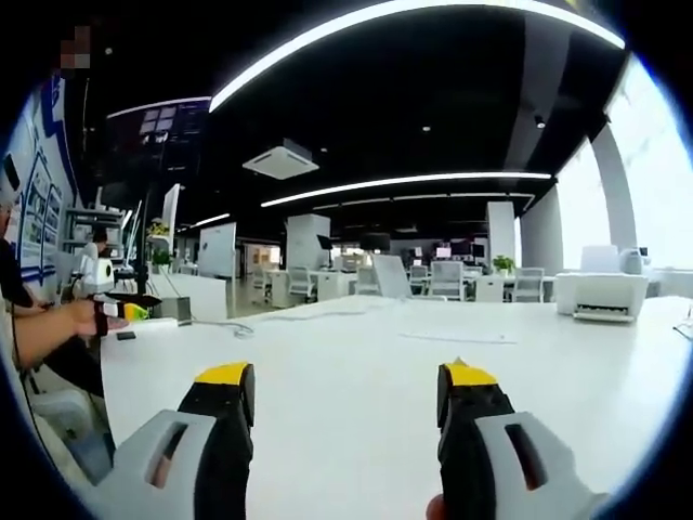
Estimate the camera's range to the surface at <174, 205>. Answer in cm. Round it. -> About 258 cm
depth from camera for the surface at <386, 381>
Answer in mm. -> About 297 mm
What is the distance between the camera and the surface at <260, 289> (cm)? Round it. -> About 483 cm
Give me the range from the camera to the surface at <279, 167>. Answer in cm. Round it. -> About 333 cm
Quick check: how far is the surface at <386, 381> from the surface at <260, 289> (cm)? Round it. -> About 496 cm
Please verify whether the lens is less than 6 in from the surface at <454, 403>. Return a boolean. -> True
